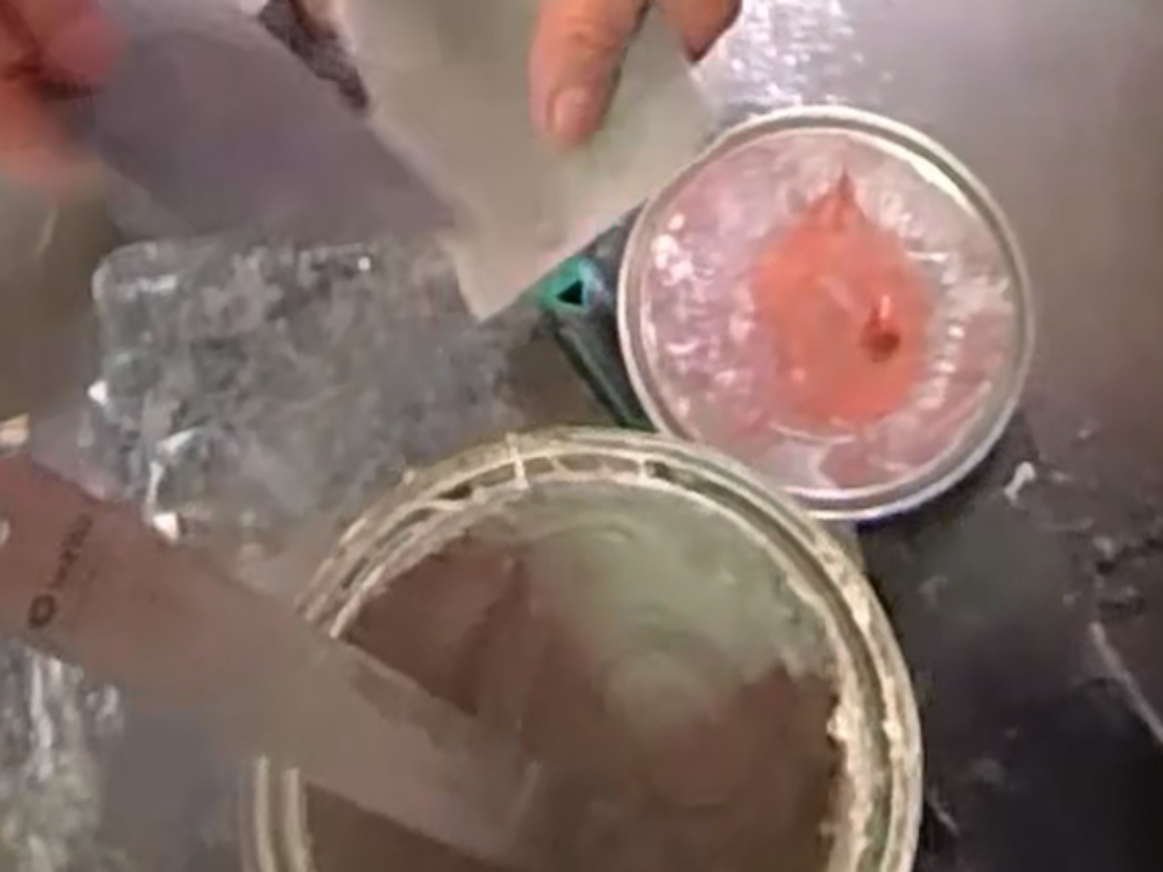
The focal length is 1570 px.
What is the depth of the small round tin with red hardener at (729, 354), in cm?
59.1
